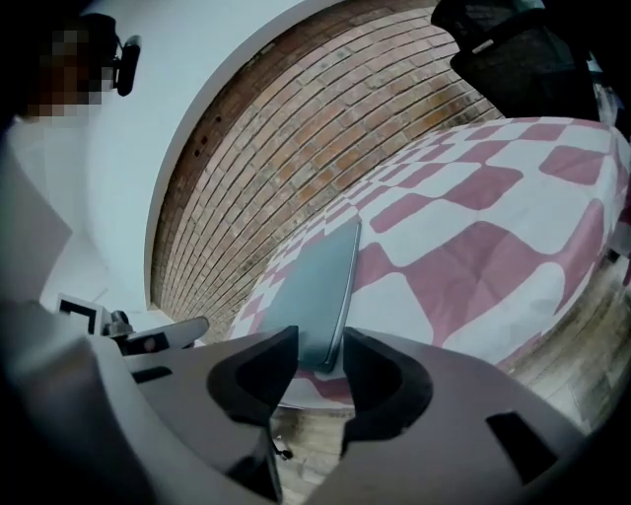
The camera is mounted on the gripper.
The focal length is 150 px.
**10 in — is pixel <233, 133> closer than that to the camera? Write 1 for yes and 0 for no.**
0

**Identify whichever of pixel <246, 180> and pixel <388, 195> lies farther from the camera.**
pixel <246, 180>

**What's the z-distance of pixel <225, 198> from the camera (inches)?**
about 24.6 in

**Compute the depth of pixel <304, 219> in camera coordinates. Report lengths in inches.**
about 25.5 in

**Is pixel <254, 276> at a shallower depth than pixel <341, 183>? Write 1 for yes and 0 for no.**
0

